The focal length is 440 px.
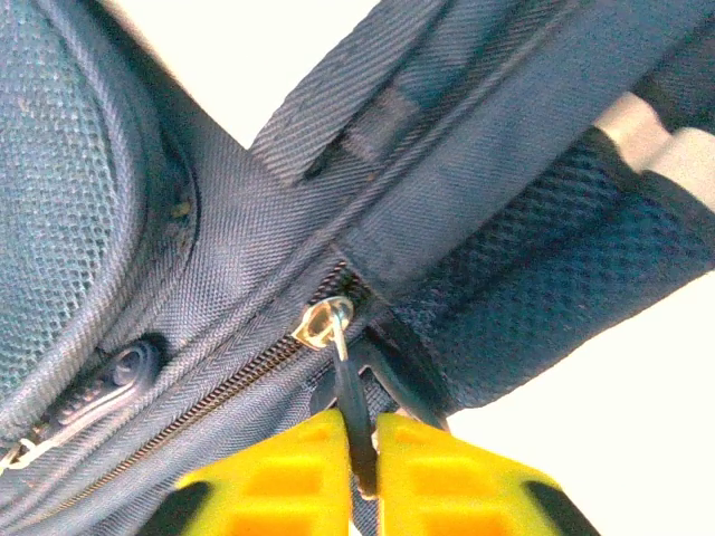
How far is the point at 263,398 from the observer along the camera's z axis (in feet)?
0.376

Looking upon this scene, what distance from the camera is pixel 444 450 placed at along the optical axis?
0.072m

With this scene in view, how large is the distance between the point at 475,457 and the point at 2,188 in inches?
4.42

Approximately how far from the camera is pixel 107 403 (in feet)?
0.364

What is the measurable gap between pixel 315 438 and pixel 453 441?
0.079 ft

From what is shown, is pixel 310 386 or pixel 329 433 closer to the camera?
pixel 329 433

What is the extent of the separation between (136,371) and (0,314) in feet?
0.107

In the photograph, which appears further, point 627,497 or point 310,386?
point 627,497

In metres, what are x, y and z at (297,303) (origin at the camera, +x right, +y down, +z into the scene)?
(-0.015, 0.007, 0.104)

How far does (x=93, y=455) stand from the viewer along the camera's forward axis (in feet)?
0.400

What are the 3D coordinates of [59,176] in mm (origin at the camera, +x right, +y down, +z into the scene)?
(-64, -20, 92)

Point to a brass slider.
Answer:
(324,322)

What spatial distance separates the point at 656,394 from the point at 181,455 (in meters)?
0.153

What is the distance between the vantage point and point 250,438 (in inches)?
4.88

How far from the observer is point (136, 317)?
0.109m

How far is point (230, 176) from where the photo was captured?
0.103 meters

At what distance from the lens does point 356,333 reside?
10.9 centimetres

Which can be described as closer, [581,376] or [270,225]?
[270,225]
